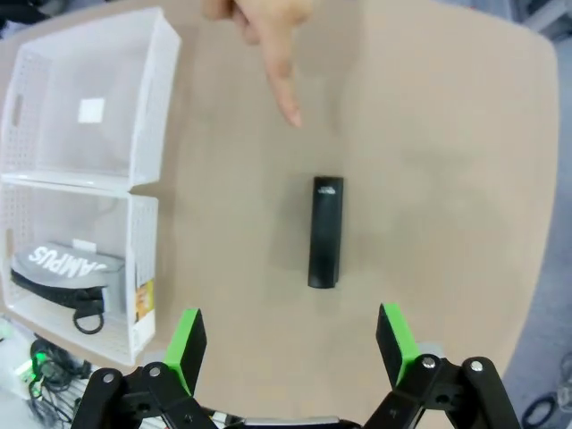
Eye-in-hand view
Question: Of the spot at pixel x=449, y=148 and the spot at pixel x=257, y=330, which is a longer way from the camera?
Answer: The spot at pixel x=257, y=330.

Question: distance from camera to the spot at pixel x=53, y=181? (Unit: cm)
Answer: 33.5 centimeters.

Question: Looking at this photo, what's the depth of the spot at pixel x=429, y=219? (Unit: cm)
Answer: 33.5 centimeters.

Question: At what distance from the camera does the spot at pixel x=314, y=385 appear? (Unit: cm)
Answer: 37.8 centimeters.

